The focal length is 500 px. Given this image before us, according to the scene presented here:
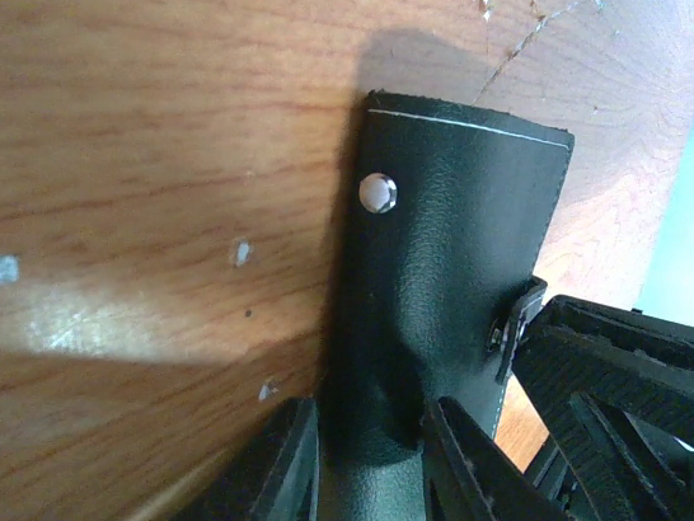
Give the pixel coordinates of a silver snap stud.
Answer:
[376, 193]

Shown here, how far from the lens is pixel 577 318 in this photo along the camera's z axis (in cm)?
11.6

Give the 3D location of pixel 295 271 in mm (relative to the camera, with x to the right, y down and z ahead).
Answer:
(-9, 2, 85)

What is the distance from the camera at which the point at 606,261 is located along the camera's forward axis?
331 millimetres

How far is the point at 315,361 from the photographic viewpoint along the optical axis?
0.097 meters

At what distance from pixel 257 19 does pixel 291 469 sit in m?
0.064

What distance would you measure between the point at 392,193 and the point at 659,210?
0.522 m

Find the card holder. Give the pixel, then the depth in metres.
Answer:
(455, 258), 0.091 metres

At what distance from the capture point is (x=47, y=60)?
4.8cm

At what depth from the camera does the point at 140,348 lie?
0.065 meters

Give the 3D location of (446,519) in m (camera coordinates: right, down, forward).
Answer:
(0.016, 0.040, 0.078)

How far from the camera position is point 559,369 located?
110 mm

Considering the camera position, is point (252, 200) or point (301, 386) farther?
point (301, 386)

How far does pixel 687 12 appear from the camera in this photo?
309 millimetres

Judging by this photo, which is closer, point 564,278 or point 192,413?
point 192,413

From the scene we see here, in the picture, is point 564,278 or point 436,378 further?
point 564,278

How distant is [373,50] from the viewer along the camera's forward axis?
0.274ft

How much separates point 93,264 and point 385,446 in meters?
0.062

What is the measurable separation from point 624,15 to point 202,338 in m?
0.218
